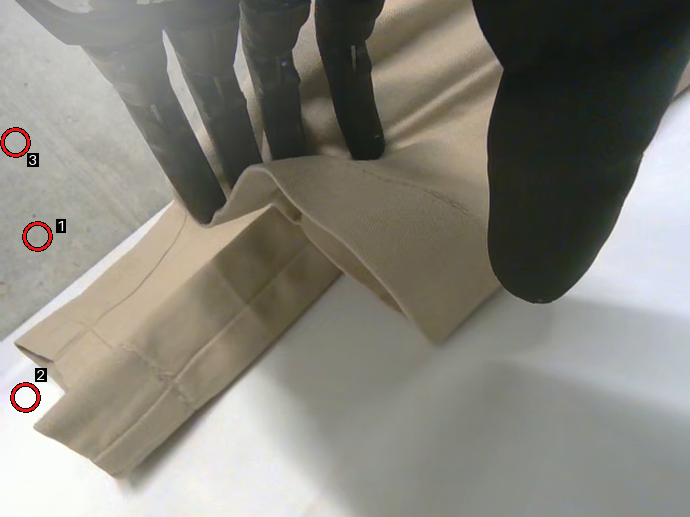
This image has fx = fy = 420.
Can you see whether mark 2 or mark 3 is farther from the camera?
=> Mark 3
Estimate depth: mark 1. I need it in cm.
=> Approximately 50.9 centimeters
